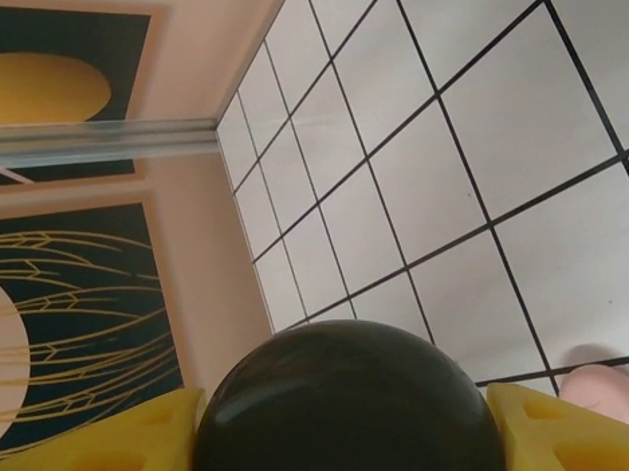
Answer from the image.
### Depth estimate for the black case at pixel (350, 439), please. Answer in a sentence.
The estimated depth of the black case at pixel (350, 439) from the camera is 74 mm.

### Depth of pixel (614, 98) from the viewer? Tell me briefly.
The camera is separated from pixel (614, 98) by 262 mm.

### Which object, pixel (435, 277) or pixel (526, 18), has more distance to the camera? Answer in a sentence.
Looking at pixel (435, 277) and pixel (526, 18), the one further back is pixel (435, 277).

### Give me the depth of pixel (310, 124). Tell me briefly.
The image puts pixel (310, 124) at a depth of 528 mm.

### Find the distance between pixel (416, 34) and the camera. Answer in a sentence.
From the look of it, pixel (416, 34) is 379 mm from the camera.

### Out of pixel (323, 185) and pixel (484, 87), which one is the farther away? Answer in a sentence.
Comparing pixel (484, 87) and pixel (323, 185), the more distant object is pixel (323, 185).

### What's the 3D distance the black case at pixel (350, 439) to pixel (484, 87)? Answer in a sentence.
Going straight from the black case at pixel (350, 439) to pixel (484, 87) covers 306 mm.

